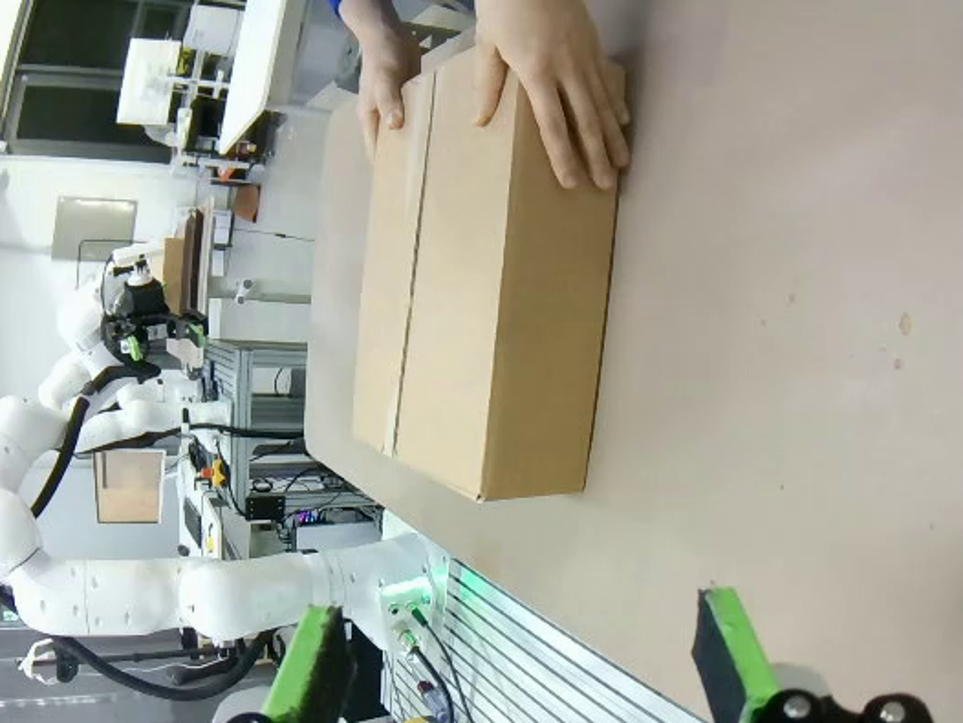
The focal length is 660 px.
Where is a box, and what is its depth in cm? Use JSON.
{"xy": [491, 282], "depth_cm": 46.1}
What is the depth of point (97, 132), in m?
5.011
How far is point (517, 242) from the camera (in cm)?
45.2
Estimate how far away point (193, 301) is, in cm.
218.1
